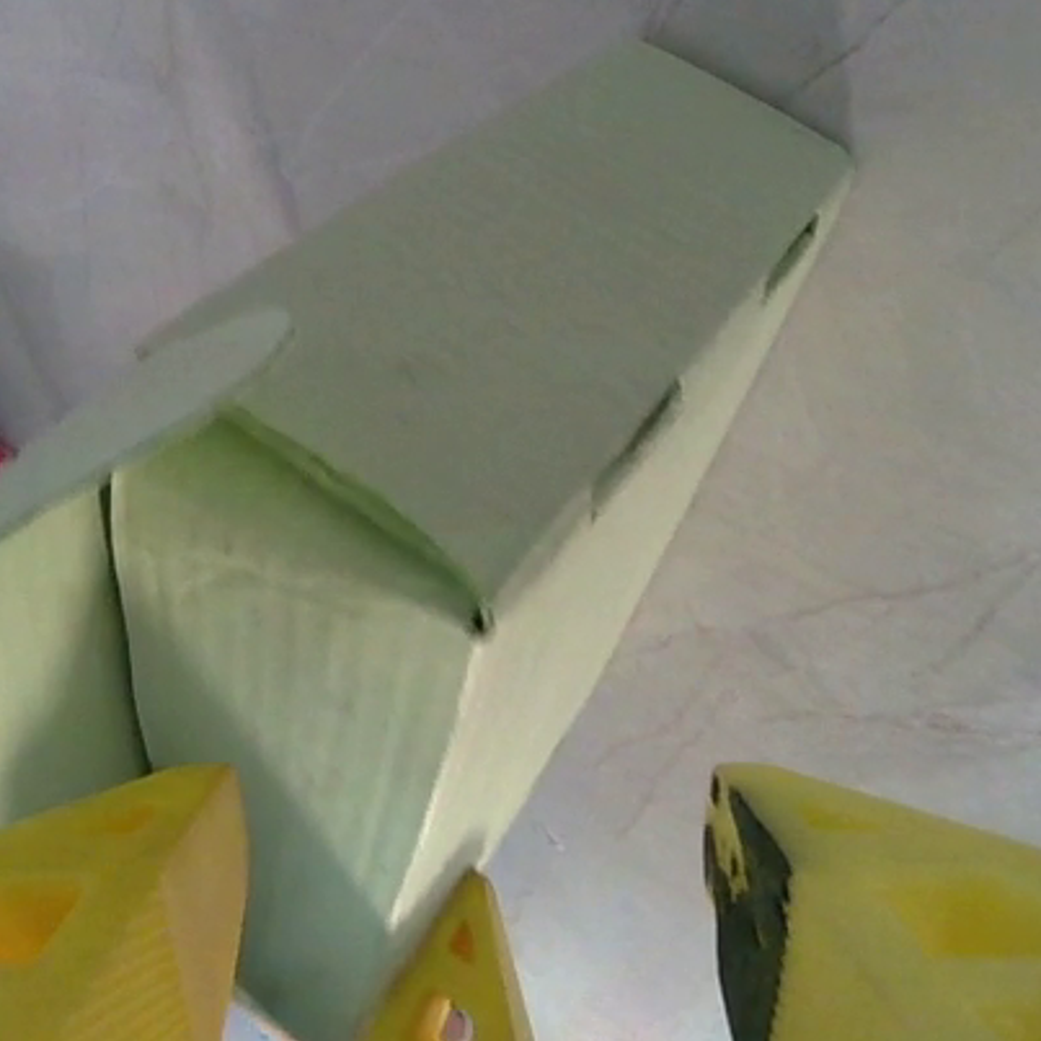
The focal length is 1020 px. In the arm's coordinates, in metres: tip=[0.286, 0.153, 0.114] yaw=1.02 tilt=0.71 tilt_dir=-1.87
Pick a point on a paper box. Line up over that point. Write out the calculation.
Paper box: pixel (360, 587)
Spot straight below the gripper: (894, 357)
Gap right in the picture ≈ -0.015 m
Gap up in the picture ≈ 0.018 m, after correcting for the viewing angle (in raw pixels, the point is below the landing spot)
Picture right, in the arm's axes = (cos(yaw), sin(yaw)) = (cos(1.02), sin(1.02)) = (0.523, 0.852)
Picture up, in the arm's axes = (-sin(yaw), cos(yaw)) = (-0.852, 0.523)
Move = gap right · picture right + gap up · picture up = -0.015 · (0.523, 0.852) + 0.018 · (-0.852, 0.523) = (-0.023, -0.003) m
New position = tip + move = (0.286, 0.153) + (-0.023, -0.003) = (0.263, 0.150) m
Distance to move = √((-0.023)² + (-0.003)²) = 0.023 m
Lined up before the move (within 0.02 m)? 0.023 ≥ 0.02, so no
